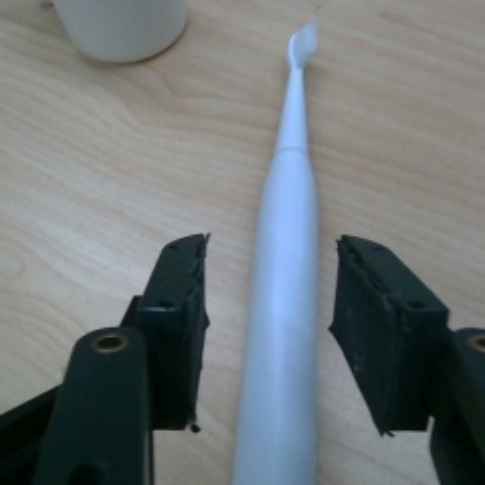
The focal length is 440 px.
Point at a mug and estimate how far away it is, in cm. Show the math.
Position in the image: (122, 31)
Edge pixels: (67, 31), (180, 31)
Size in pixels = 180 - 67 = 113 px
Actual size ~ 6.1 cm
Depth = focal length * actual size / size in pixels = 440 * 6.1 / 113 = 23.8 cm
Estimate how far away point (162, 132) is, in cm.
22.1
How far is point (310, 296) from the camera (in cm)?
15.9
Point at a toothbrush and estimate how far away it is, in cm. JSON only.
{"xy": [273, 449], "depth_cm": 13.4}
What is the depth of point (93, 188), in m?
0.21
